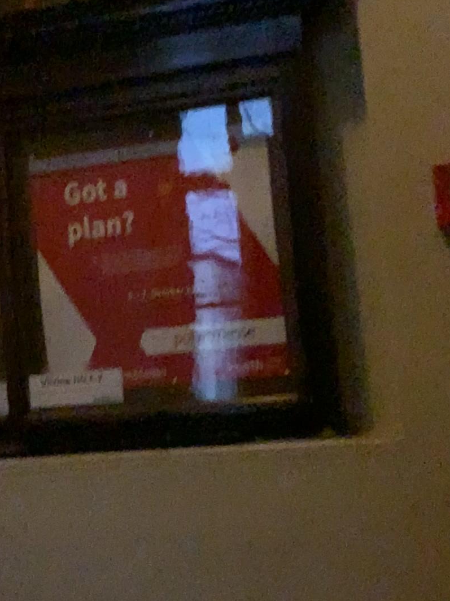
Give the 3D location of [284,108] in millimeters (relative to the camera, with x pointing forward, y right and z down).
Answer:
(2174, 142, -465)

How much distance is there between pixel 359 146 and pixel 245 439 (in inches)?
28.4

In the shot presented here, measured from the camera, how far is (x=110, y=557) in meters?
2.17

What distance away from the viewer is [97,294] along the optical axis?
7.48 feet

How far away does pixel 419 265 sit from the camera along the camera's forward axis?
1998mm

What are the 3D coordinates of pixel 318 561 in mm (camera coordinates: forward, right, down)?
(2070, 210, 594)

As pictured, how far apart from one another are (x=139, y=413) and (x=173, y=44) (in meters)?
0.89

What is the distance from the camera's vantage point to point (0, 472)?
223 centimetres

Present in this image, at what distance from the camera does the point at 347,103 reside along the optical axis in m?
2.17

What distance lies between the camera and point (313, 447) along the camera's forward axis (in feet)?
6.78

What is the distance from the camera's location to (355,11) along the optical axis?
204 cm

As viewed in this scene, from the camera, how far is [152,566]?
2.15m

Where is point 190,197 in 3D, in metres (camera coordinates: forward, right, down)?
(2.22, -0.08, -0.26)

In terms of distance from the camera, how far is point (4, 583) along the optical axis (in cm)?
223
